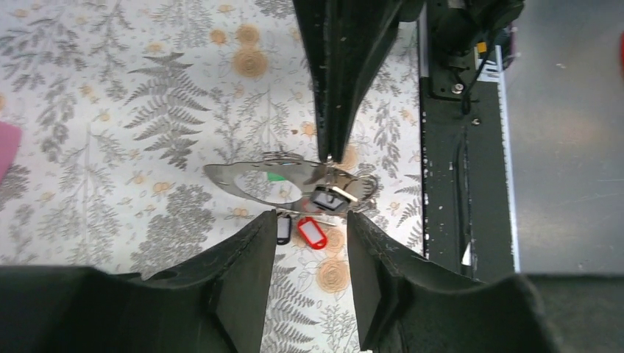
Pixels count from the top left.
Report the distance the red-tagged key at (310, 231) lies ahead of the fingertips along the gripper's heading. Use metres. 0.112
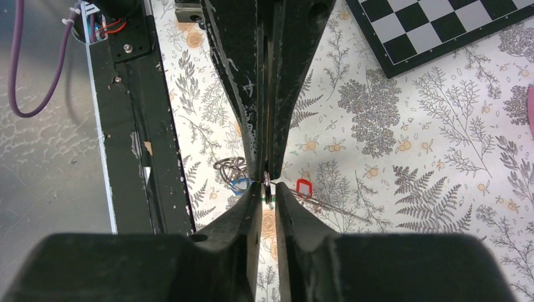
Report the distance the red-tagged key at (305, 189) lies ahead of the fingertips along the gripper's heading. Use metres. 0.130
